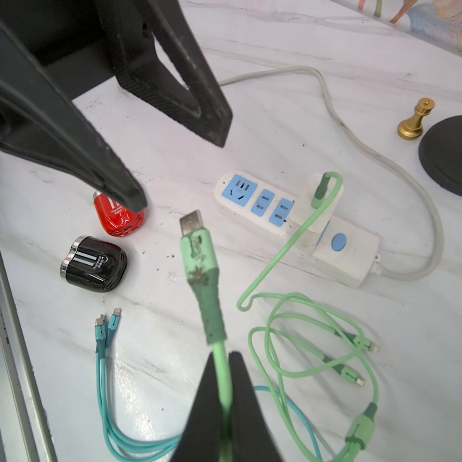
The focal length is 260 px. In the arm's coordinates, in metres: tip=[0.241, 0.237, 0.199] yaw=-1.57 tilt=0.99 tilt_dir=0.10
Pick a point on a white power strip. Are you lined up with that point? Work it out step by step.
White power strip: at (340, 247)
Spot straight below the gripper: (250, 378)
Error right in the picture ≈ 0.097 m
Error up in the picture ≈ 0.110 m
Picture right, in the arm's axes = (cos(yaw), sin(yaw)) = (cos(-1.57), sin(-1.57)) = (0.001, -1.000)
Picture up, in the arm's axes = (-sin(yaw), cos(yaw)) = (1.000, 0.001)
Move = error right · picture right + error up · picture up = 0.097 · (0.001, -1.000) + 0.110 · (1.000, 0.001) = (0.110, -0.097) m
New position = tip + move = (0.241, 0.237) + (0.110, -0.097) = (0.351, 0.140) m
Length of the move = √(0.110² + (-0.097)²) = 0.147 m
Lined up (within 0.02 m)? 0.147 ≥ 0.02, so no
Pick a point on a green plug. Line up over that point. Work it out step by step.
Green plug: at (198, 273)
Spot straight below the gripper: (250, 378)
Error right in the picture ≈ -0.004 m
Error up in the picture ≈ 0.023 m
Picture right, in the arm's axes = (cos(yaw), sin(yaw)) = (cos(-1.57), sin(-1.57)) = (0.001, -1.000)
Picture up, in the arm's axes = (-sin(yaw), cos(yaw)) = (1.000, 0.001)
Move = error right · picture right + error up · picture up = -0.004 · (0.001, -1.000) + 0.023 · (1.000, 0.001) = (0.023, 0.004) m
New position = tip + move = (0.241, 0.237) + (0.023, 0.004) = (0.264, 0.241) m
Length of the move = √(0.023² + 0.004²) = 0.023 m
Lined up before the move (within 0.02 m)? 0.023 ≥ 0.02, so no
